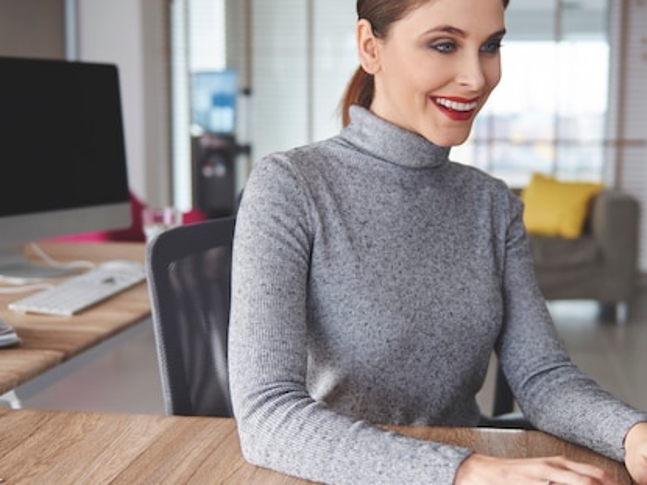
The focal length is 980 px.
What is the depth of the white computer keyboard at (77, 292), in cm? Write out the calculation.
Opposite edges: (28, 313), (142, 263)
Actual size ~ 27.4 cm
Apparent size = sqrt((142 - 28)**2 + (313 - 263)**2) = 124 px
Distance = focal length * actual size / apparent size = 980 * 27.4 / 124 = 216.5 cm
